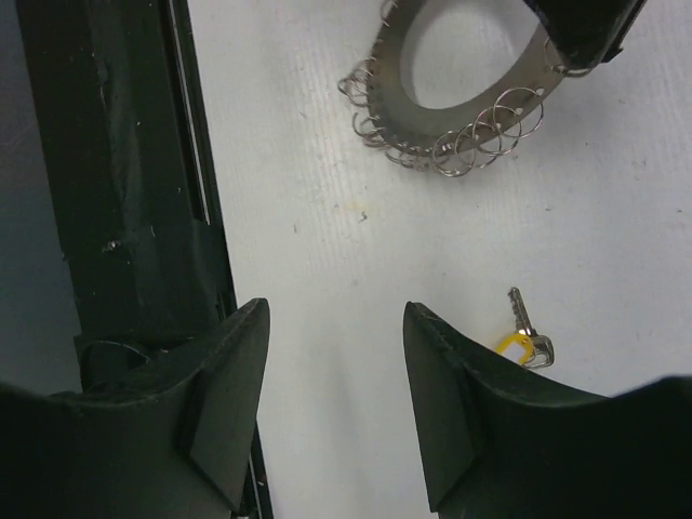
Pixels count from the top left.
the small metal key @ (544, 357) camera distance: 264 millimetres.
